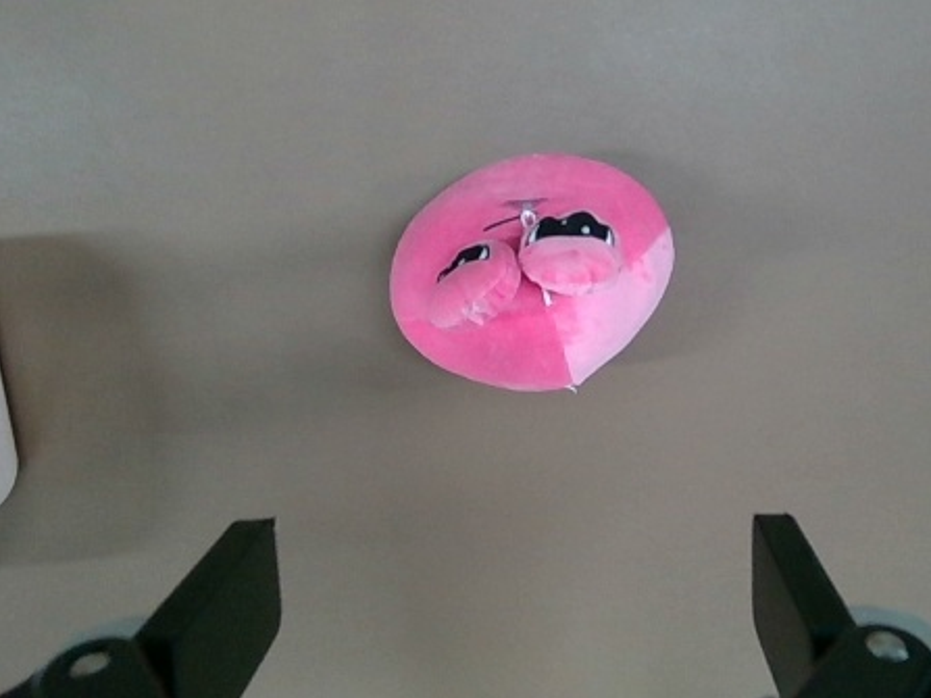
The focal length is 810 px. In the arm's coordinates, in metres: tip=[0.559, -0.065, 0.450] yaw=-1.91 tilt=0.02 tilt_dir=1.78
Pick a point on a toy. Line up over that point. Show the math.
Toy: at (530, 273)
Where the gripper would land: (554, 283)
Gap right in the image ≈ -0.014 m
Gap up in the image ≈ 0.004 m
Image right, in the arm's axes = (cos(yaw), sin(yaw)) = (cos(-1.91), sin(-1.91)) = (-0.333, -0.943)
Image up, in the arm's axes = (-sin(yaw), cos(yaw)) = (0.943, -0.333)
Move = gap right · image right + gap up · image up = -0.014 · (-0.333, -0.943) + 0.004 · (0.943, -0.333) = (0.008, 0.012) m
Target = tip + move = (0.559, -0.065) + (0.008, 0.012) = (0.567, -0.053) m
Distance to move = √(0.008² + 0.012²) = 0.014 m
Lined up before moving (within 0.02 m)? 0.014 < 0.02, so yes
